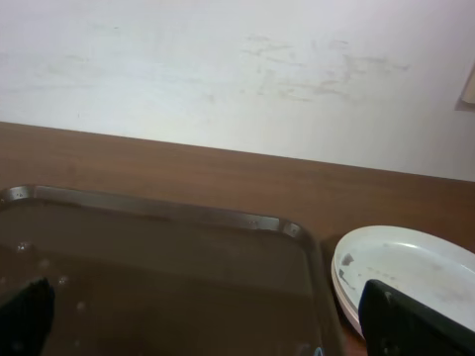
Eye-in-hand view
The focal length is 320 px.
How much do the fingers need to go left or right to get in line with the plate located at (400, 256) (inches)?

Right 8.6 in.

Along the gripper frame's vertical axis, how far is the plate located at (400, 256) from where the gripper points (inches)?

Down 6.3 in.

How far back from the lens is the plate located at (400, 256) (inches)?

~14.1 in.

